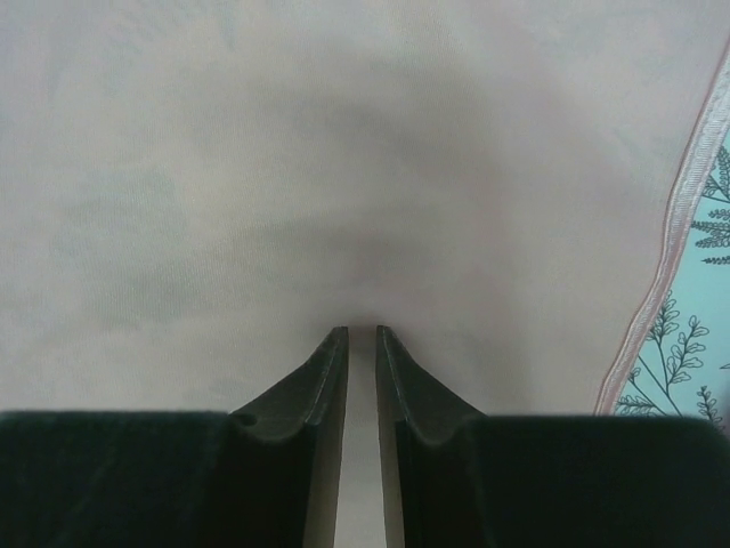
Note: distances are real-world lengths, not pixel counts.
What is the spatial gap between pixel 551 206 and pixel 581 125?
0.03 m

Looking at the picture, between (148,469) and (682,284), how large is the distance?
0.15 meters

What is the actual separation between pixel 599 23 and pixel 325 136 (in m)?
0.09

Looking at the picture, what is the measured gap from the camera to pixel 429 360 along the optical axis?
6.02 inches

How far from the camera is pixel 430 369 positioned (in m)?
0.15

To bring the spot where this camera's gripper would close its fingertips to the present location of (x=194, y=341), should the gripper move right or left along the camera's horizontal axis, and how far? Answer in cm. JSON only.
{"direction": "left", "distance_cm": 6.1}

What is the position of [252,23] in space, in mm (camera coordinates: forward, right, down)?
(138, -35, -79)

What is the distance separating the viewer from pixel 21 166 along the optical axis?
0.519 ft

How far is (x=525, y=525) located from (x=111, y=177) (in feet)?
0.55

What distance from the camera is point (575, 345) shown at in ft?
0.48

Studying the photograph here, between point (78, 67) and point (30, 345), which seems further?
point (30, 345)

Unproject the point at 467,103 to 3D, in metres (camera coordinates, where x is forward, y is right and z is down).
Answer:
(0.135, 0.031, -0.053)

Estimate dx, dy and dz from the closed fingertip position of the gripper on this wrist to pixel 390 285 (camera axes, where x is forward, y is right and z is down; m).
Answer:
(0.000, 0.010, -0.017)

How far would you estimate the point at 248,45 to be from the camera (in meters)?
0.14

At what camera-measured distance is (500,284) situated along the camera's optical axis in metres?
0.14

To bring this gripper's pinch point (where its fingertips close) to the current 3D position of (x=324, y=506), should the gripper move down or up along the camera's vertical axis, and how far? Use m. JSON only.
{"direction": "down", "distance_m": 0.021}

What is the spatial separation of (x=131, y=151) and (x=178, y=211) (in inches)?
1.01

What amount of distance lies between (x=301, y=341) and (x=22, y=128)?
0.404 feet

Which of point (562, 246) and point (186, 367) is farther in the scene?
point (186, 367)

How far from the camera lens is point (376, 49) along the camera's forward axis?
135mm

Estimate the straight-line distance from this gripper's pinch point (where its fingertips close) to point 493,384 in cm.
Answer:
4.8

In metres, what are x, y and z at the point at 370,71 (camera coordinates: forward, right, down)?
(0.136, 0.001, -0.063)

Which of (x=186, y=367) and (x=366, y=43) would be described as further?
(x=186, y=367)

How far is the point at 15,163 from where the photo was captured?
158 millimetres

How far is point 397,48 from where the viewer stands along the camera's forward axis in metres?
0.13
